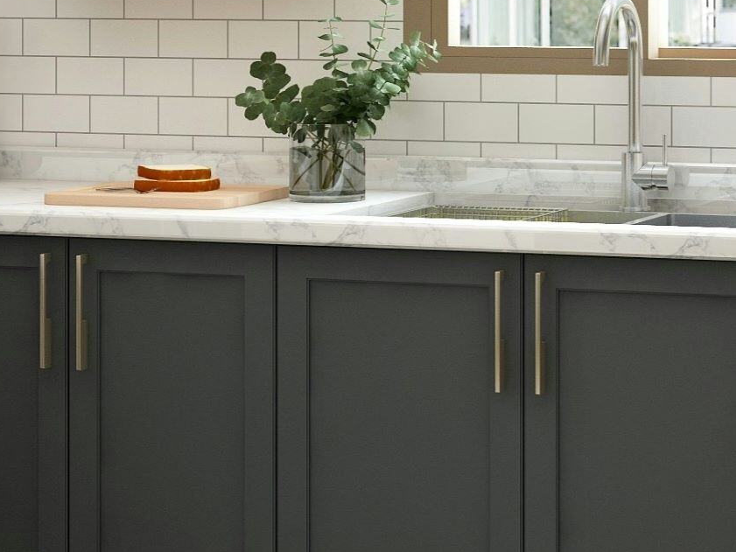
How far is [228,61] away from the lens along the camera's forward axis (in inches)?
155

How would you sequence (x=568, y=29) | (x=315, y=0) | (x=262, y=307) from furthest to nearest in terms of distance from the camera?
(x=568, y=29)
(x=315, y=0)
(x=262, y=307)

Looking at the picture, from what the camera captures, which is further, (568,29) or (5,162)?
(568,29)

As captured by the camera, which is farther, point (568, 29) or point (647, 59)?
point (568, 29)

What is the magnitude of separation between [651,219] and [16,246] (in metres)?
1.34

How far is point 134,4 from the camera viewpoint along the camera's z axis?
4.00m

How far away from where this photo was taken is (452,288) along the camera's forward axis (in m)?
3.04

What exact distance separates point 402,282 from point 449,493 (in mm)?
419

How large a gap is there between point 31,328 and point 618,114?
1.39m

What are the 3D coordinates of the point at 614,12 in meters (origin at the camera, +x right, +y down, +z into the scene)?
(0.52, -0.55, 3.35)

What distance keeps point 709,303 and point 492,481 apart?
54 cm

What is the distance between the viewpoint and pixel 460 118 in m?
3.79

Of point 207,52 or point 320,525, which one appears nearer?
point 320,525

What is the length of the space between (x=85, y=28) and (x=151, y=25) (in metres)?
0.18

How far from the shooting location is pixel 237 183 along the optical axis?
3937mm

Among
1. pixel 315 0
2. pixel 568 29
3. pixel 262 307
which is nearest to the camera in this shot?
pixel 262 307

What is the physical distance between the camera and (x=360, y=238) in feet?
9.99

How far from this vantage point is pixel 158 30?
3986 millimetres

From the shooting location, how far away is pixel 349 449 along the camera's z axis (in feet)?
10.3

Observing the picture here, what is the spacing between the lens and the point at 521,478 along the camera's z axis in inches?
119

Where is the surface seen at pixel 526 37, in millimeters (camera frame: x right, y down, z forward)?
(925, -1396, 9357)

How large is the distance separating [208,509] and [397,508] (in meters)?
0.40

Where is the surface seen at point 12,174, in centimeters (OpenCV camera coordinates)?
(-90, -26, 411)
